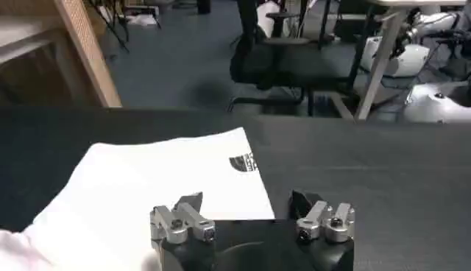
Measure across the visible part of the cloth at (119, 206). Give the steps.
True size ≈ 20.8 cm
Edges: (37, 216), (265, 191)
Apparent size = √((265 − 37)² + (216 − 191)²) = 229 px
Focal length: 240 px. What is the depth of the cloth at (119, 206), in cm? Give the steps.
Distance = focal length × true size ÷ apparent size = 240 × 20.8 ÷ 229 = 21.8 cm
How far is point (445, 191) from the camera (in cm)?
22.9
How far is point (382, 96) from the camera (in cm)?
194.2
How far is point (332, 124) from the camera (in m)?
0.32
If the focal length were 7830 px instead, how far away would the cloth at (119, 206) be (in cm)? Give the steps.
Distance = focal length × true size ÷ apparent size = 7830 × 20.8 ÷ 229 = 711.2 cm
